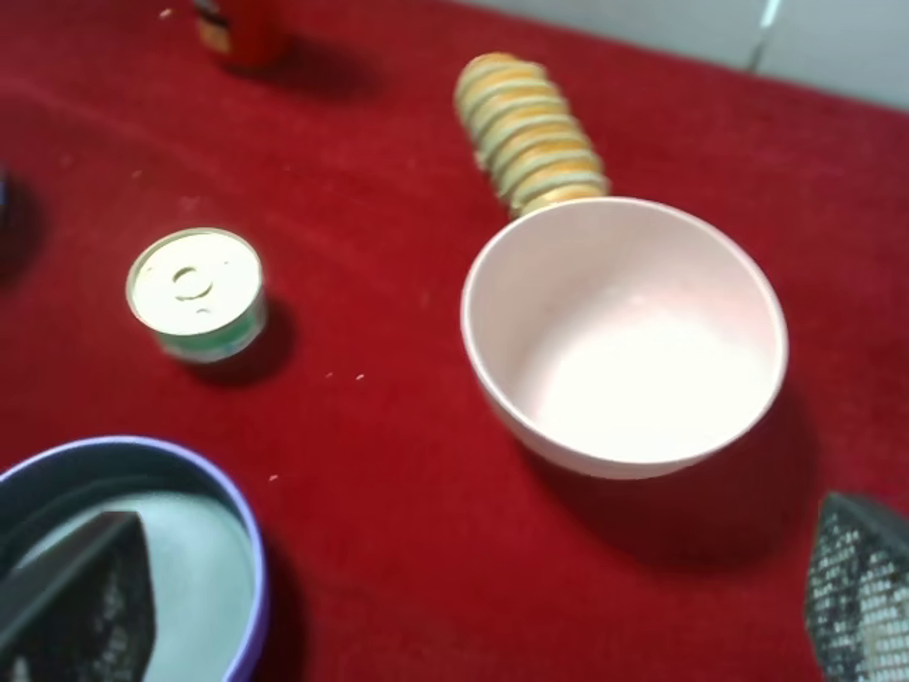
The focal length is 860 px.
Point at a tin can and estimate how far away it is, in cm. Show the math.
Location: (193, 284)
Edge pixels: (177, 232), (220, 359)
Apparent span = √((220 − 177)² + (359 − 232)²) = 134 px
True span ≈ 7.2 cm
Distance from the camera = focal length × true span ÷ apparent span = 860 × 7.2 ÷ 134 = 46.2 cm
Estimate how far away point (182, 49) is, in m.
0.581
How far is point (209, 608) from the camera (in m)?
0.391
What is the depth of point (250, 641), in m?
0.351
